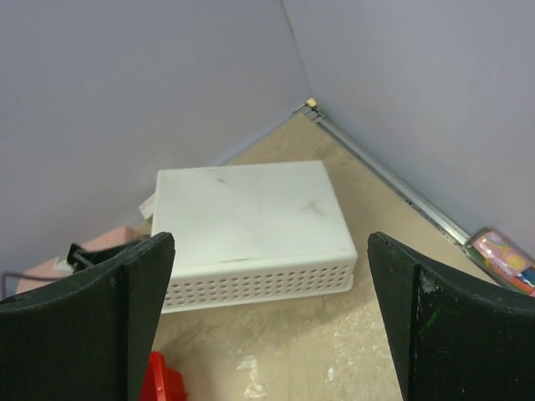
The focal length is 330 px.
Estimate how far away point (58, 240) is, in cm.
74.1
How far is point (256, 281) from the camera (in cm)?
42.6
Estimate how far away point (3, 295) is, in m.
0.75
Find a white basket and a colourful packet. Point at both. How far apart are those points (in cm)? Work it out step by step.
White basket: pixel (252, 210), depth ≈ 45.9 cm
Colourful packet: pixel (501, 260), depth ≈ 41.7 cm
Difference across the image ≈ 33.0 cm
Depth difference = 45.9 − 41.7 = 4.2 cm
Distance = √(difference across the image² + depth difference²) = √(33.0² + 4.2²) = 33.3 cm
